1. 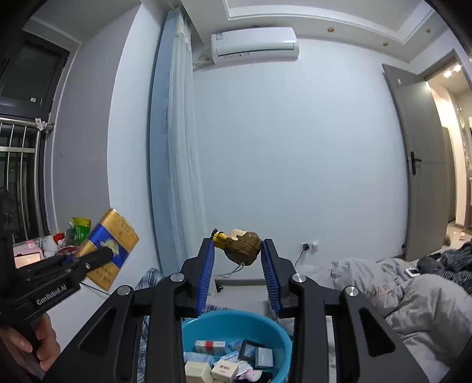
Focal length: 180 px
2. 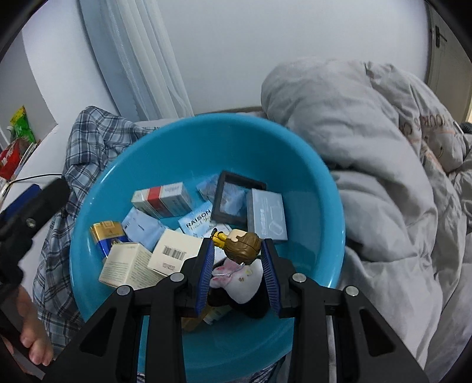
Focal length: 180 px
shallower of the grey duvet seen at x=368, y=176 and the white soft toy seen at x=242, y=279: the white soft toy
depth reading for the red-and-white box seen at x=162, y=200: 0.25 meters
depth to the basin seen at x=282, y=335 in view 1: 0.36 meters
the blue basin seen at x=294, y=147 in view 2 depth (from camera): 0.20 meters
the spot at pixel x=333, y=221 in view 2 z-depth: 0.14 meters
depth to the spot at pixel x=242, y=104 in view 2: 1.23 meters
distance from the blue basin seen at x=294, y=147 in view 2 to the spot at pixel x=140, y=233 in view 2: 0.24 meters
